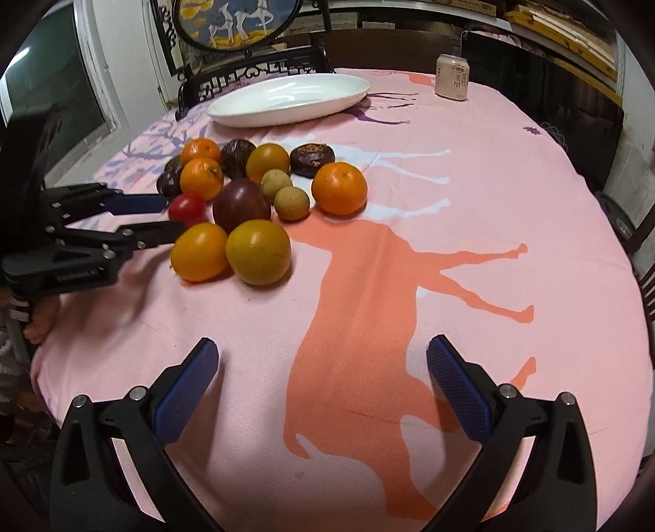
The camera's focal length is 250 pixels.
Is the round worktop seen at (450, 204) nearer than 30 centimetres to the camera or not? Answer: Yep.
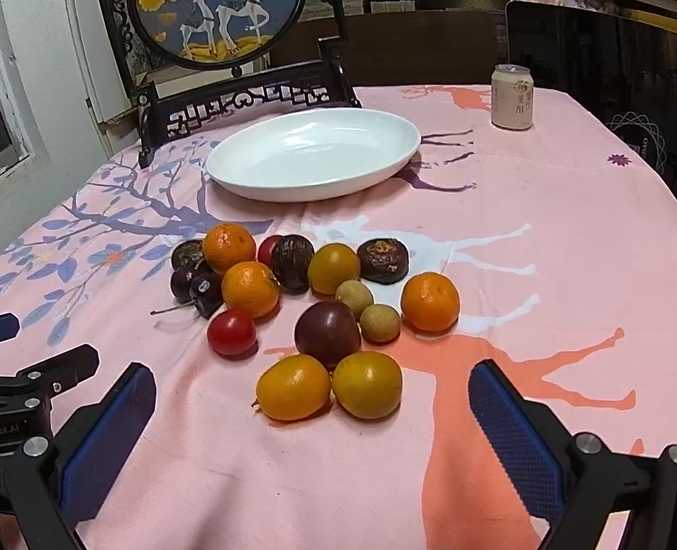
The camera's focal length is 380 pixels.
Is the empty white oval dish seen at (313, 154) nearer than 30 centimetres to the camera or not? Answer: Nope.
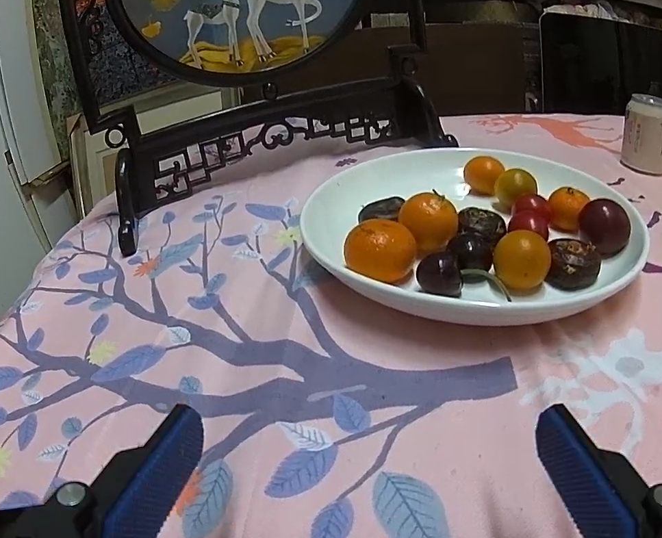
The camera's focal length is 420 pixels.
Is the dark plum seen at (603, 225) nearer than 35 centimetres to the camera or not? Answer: Yep.
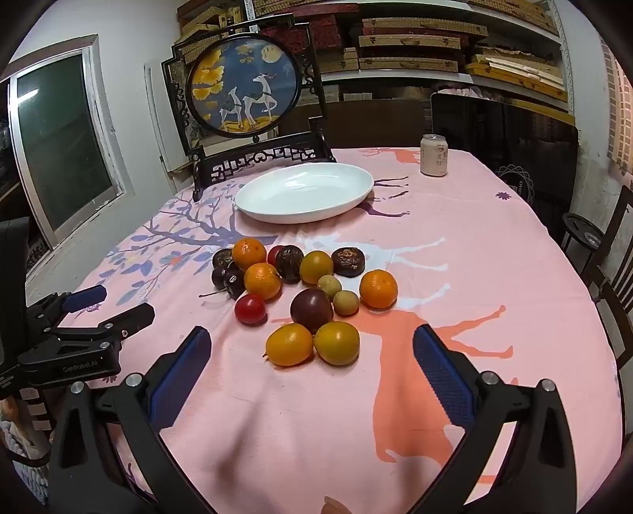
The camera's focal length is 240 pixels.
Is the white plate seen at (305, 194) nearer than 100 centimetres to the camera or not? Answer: Yep.
